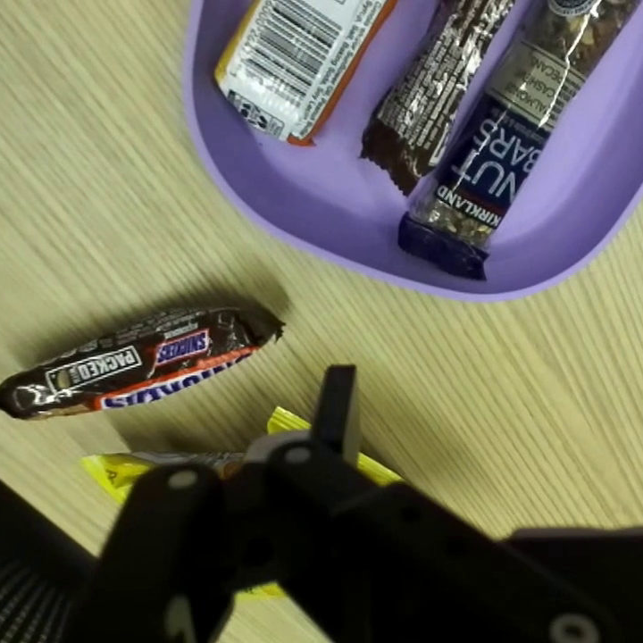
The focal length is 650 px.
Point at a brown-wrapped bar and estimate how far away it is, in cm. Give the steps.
Location: (431, 89)
Edge pixels: (405, 70), (462, 99)
Span in the image = √((462 - 405)² + (99 - 70)²) = 64 px
True span ≈ 2.3 cm
Distance = focal length · true span / span in the image = 650 · 2.3 / 64 = 23.4 cm
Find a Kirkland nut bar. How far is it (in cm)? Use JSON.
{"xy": [489, 161], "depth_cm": 25.7}
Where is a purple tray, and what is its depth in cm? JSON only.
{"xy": [335, 211], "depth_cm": 27.9}
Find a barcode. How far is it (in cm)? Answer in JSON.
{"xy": [298, 67], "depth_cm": 22.9}
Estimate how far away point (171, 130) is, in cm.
26.1
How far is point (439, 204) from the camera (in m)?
0.268
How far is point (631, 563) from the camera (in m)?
0.087
